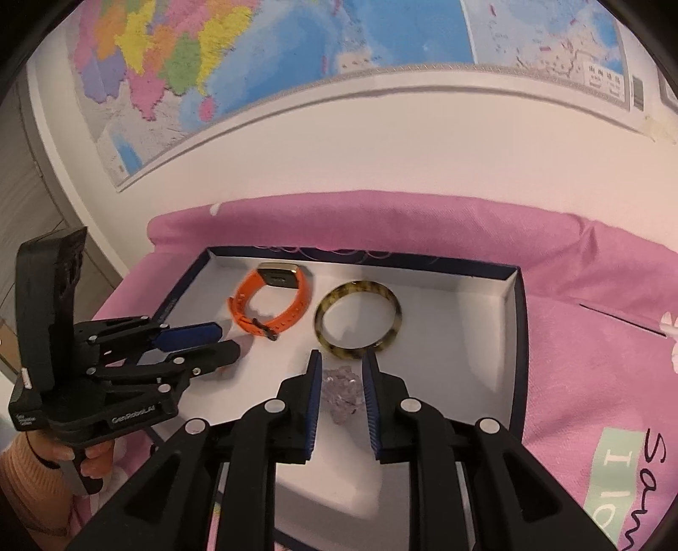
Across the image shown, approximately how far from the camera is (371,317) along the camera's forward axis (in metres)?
0.18

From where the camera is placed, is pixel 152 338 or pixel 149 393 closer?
pixel 149 393

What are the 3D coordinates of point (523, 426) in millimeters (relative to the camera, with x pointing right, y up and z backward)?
(81, -59, -84)

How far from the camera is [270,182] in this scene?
0.899 feet

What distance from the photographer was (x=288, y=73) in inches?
6.50

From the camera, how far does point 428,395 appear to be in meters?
0.14

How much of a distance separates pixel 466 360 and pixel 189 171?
413mm

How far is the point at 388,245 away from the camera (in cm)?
23.6

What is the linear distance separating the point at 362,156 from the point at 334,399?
197 mm

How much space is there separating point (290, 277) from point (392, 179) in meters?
0.12

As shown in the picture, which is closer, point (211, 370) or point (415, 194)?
point (211, 370)

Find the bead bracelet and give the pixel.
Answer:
(341, 392)

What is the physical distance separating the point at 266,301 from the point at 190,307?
0.09 m

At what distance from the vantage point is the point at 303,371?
0.543 feet

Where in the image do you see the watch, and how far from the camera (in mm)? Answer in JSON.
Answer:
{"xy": [271, 299], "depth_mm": 219}

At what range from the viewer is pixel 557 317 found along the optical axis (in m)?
0.13

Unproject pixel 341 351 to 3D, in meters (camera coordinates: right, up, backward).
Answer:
(0.001, -0.037, -0.161)

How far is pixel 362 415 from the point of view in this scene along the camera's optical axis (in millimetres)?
139

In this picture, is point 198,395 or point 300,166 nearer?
point 198,395
